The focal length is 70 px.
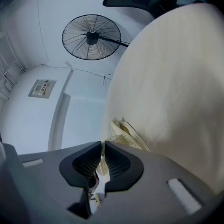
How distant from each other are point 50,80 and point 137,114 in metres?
1.637

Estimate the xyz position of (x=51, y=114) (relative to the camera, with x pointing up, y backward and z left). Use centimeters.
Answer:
(-3.6, -77.5, 92.5)

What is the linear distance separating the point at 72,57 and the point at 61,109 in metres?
1.085

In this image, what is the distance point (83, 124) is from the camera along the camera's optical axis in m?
1.049

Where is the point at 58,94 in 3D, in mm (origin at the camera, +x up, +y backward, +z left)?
(298, -902, 915)

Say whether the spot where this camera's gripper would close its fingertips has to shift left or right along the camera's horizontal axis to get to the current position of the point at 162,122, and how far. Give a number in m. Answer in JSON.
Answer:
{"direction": "right", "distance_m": 0.125}

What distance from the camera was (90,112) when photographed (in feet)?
3.835

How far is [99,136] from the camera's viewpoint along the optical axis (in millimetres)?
1072

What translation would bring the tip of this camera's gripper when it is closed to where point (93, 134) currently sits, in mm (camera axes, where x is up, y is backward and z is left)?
(-340, -948, 281)

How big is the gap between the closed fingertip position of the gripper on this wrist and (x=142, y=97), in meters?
0.164

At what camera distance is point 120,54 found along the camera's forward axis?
103.4 centimetres

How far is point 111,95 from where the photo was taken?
18.93 inches

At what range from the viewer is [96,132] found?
1.088 meters

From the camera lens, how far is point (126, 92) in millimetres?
280

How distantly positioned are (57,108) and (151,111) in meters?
1.254

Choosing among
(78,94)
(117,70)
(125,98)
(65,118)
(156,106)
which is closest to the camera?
(156,106)

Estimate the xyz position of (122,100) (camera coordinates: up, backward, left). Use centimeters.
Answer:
(5.4, -30.5, -5.0)

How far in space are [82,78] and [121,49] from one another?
0.960 meters

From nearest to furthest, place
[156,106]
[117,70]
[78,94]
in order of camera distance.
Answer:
[156,106] → [117,70] → [78,94]

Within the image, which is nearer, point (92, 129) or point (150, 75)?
point (150, 75)

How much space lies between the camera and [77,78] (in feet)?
3.863

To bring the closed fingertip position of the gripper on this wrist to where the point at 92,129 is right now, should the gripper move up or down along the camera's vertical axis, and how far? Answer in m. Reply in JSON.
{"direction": "down", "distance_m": 0.255}

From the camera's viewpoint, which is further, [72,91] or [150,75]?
[72,91]

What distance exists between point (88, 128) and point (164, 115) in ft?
3.615

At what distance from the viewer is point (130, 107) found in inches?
9.44

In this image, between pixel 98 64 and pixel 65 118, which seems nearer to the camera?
pixel 65 118

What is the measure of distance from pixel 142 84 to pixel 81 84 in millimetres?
1303
